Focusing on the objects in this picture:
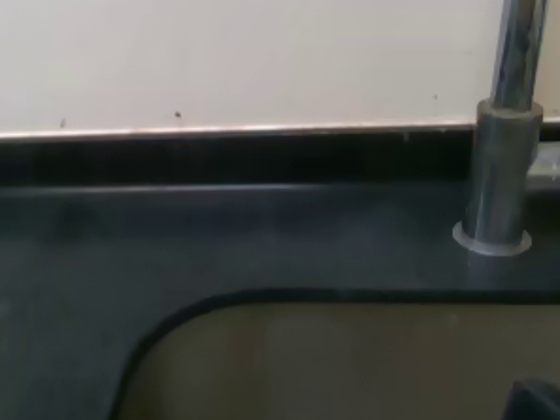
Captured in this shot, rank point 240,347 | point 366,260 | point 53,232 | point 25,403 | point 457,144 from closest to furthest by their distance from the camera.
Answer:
point 25,403, point 240,347, point 366,260, point 53,232, point 457,144

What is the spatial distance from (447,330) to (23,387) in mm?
248

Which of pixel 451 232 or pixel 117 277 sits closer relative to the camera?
pixel 117 277

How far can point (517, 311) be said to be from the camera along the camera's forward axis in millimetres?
388

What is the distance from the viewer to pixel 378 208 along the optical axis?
47.5 cm

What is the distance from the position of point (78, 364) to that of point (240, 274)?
0.393 feet

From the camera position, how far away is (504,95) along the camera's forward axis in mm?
383

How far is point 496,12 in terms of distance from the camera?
1.541ft

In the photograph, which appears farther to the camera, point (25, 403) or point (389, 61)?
point (389, 61)

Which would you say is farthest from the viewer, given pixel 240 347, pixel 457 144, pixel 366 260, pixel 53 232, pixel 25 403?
pixel 457 144

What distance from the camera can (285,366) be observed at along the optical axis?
15.43 inches

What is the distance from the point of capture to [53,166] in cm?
50.6

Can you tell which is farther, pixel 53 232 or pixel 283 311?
pixel 53 232

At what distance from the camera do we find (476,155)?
1.323ft

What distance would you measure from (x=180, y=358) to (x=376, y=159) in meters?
0.234

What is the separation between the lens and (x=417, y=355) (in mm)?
394

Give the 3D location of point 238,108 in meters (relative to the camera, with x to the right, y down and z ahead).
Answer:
(-0.035, -0.083, 0.503)

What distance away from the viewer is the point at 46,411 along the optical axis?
0.977ft

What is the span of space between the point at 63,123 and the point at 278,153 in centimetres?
18.5

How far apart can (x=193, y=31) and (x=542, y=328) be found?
317 millimetres

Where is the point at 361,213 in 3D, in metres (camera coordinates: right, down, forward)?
(0.059, 0.002, 0.470)

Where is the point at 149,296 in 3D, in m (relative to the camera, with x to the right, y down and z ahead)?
(-0.082, 0.054, 0.381)

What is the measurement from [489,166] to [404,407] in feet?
0.527
